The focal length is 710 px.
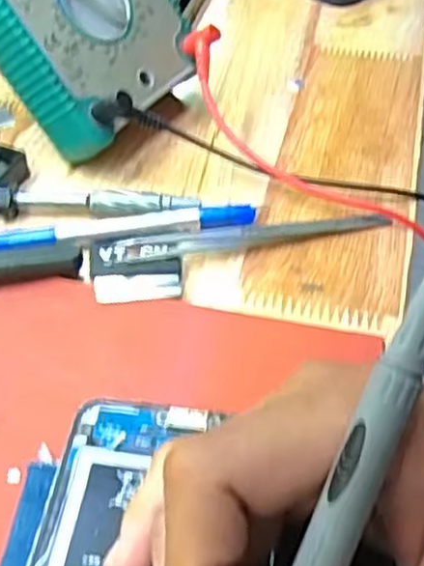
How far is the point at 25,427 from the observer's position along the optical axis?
249 millimetres

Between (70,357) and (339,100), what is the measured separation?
23.6 centimetres

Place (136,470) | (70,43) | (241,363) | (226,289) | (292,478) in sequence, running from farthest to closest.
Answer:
(70,43)
(226,289)
(241,363)
(136,470)
(292,478)

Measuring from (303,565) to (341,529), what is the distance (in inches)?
0.42

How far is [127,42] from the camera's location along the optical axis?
36.4 centimetres

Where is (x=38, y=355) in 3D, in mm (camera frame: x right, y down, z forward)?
(-68, 28, 273)

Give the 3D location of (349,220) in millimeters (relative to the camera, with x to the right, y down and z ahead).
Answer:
(65, -30, 337)

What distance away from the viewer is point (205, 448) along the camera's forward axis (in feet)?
0.486

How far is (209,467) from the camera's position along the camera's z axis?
14.5cm

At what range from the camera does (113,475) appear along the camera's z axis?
223 millimetres

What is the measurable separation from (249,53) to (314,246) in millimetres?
186

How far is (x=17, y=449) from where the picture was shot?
24.2 centimetres

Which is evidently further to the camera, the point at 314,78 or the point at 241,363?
the point at 314,78

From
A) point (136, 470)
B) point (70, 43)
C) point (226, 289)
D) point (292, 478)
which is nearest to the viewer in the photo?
point (292, 478)

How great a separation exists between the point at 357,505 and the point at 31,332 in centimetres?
17.4

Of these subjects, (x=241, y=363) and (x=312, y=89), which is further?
(x=312, y=89)

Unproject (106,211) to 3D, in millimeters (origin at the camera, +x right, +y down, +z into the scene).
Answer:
(-50, -34, 335)

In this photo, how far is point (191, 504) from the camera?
5.60 inches

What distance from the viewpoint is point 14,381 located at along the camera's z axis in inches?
10.39

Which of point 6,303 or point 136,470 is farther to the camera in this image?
point 6,303

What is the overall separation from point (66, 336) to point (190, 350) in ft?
0.164

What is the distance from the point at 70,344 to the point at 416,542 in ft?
0.521

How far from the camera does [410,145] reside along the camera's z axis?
15.14 inches
